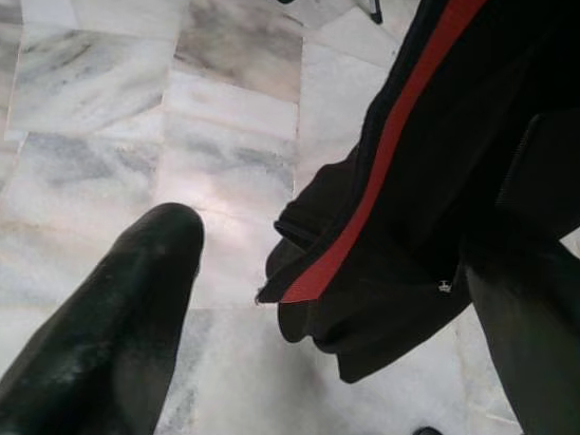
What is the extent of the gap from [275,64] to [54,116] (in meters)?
0.494

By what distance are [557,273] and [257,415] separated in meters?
0.689

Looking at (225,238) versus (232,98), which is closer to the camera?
(225,238)

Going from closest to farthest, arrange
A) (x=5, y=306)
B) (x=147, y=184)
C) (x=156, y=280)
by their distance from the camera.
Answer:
(x=156, y=280) → (x=5, y=306) → (x=147, y=184)

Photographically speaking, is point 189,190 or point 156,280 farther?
point 189,190

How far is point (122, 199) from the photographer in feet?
2.630

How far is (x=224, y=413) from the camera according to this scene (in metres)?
0.682

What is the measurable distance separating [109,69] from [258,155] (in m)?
0.392

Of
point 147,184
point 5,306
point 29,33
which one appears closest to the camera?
point 5,306

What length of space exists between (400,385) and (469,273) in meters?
0.692

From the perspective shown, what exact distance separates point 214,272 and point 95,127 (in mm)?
399

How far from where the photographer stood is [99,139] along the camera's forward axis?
0.855 m

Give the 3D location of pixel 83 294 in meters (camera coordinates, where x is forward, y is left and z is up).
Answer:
(0.067, 0.032, -0.012)

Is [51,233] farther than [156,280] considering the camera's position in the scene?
Yes

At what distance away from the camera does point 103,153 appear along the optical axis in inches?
33.10

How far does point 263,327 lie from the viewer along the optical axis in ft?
2.455

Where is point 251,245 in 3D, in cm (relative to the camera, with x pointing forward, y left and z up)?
(79.7, 6.9, -5.3)

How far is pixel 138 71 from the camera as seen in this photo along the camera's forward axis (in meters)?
0.952

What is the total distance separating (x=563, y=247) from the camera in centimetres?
7.9

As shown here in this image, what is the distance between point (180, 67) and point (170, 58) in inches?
1.34

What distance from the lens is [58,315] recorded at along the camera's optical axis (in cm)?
6.6

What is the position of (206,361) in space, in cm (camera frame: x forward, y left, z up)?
(71.3, 13.8, -24.2)

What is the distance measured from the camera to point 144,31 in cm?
101.4
